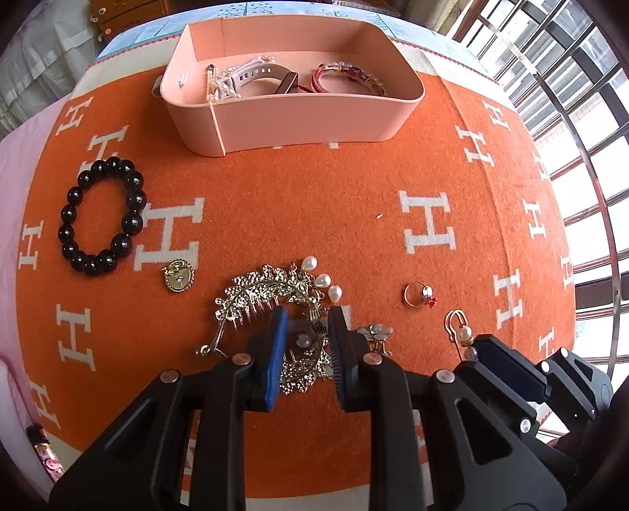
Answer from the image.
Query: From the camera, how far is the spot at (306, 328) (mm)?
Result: About 129 mm.
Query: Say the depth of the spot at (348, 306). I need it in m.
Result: About 0.136 m.
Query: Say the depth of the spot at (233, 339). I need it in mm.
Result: About 123 mm.
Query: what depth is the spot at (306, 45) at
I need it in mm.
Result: About 177 mm.
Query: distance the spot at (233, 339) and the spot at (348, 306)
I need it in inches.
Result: About 2.7 in.
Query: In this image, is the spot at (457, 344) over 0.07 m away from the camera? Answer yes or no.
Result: Yes.
